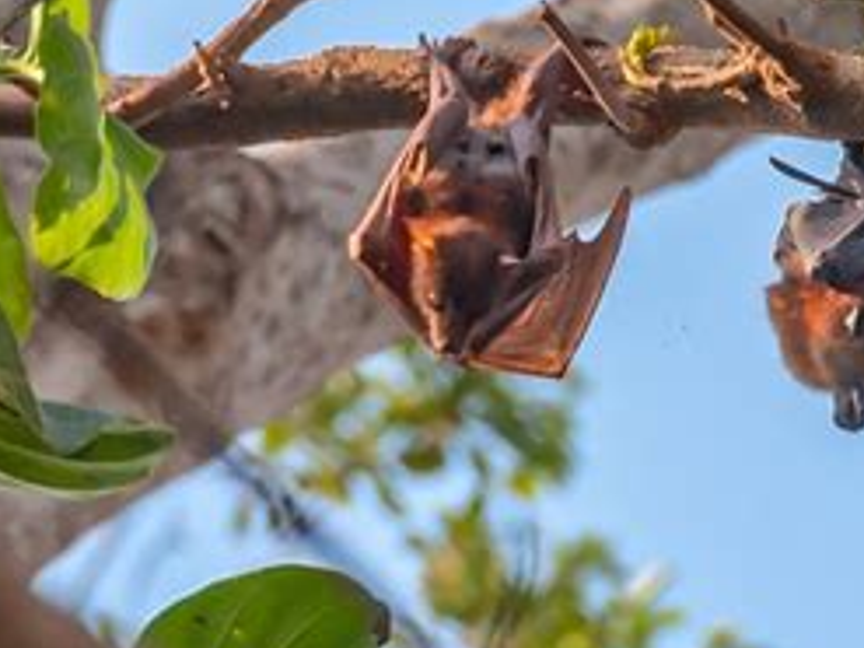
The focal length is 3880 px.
### What is the distance between the camera and the green leaf at 82,141, in meters?
2.01 metres

### How distant is the green leaf at 82,141 from the hanging bat with folded wing at 487,225, in meters?
0.26 metres

### i need the depth for the hanging bat with folded wing at 487,225
Report lengths in meters.
2.16 metres

### Any idea how far the point at 715,85 is from the point at 260,614, in meters?
0.40 metres

